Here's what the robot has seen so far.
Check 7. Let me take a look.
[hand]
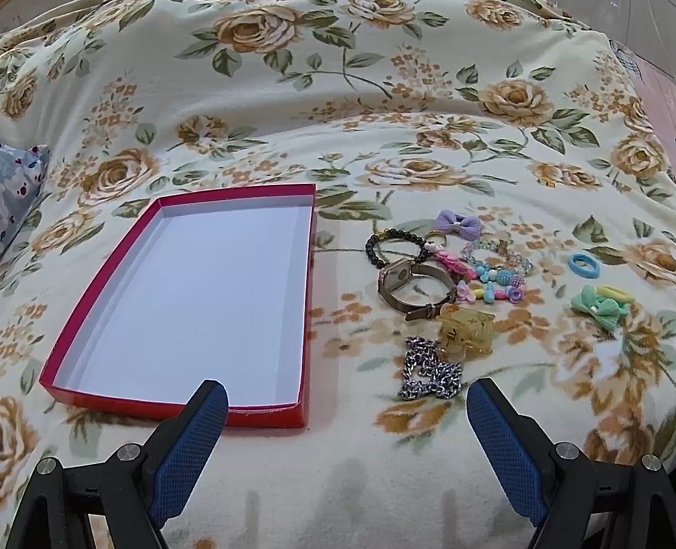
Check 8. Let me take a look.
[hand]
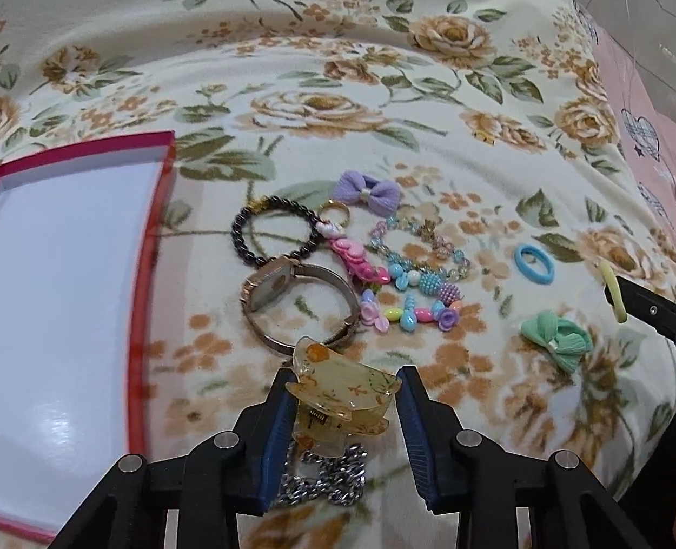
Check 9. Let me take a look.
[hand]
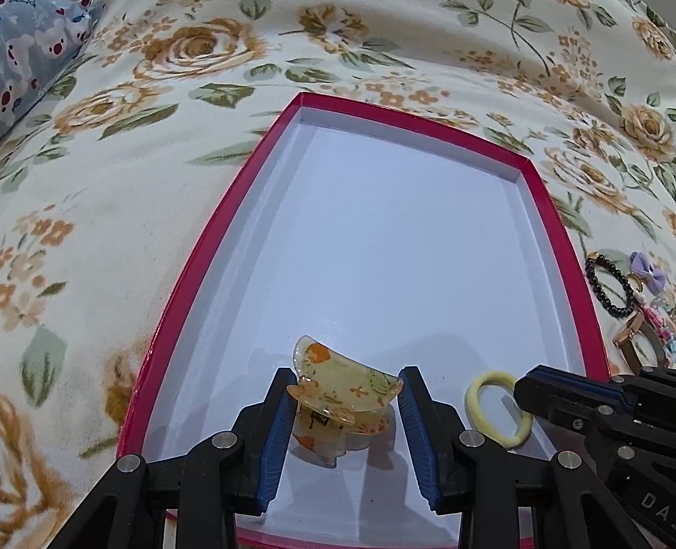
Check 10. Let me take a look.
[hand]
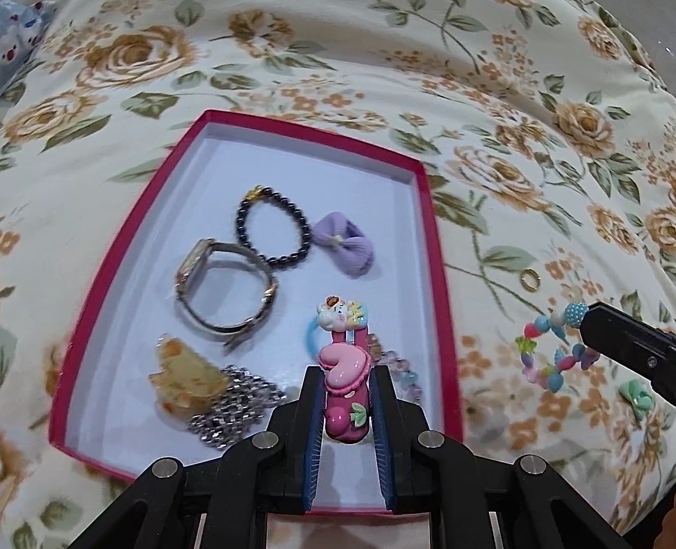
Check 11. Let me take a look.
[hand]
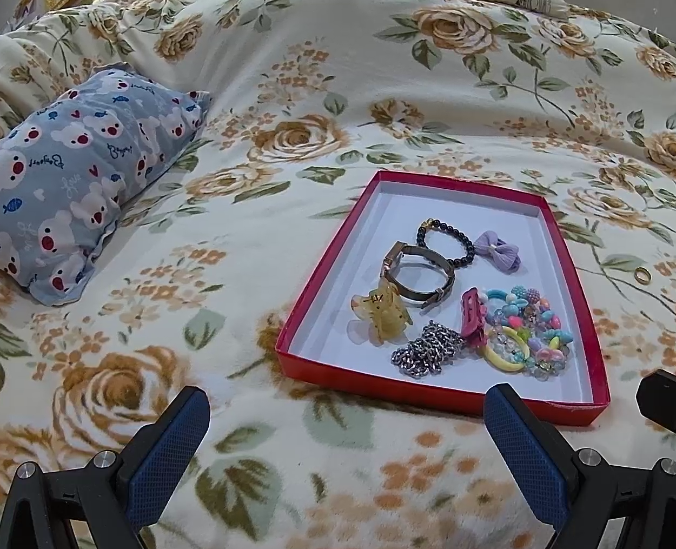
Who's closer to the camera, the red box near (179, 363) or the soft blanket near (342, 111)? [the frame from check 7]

the red box

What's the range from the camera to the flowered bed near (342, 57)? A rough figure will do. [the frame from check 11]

21 inches

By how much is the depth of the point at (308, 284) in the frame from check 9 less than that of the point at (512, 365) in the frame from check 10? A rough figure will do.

2 inches

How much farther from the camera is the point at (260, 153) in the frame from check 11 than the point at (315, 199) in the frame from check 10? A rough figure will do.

12 inches

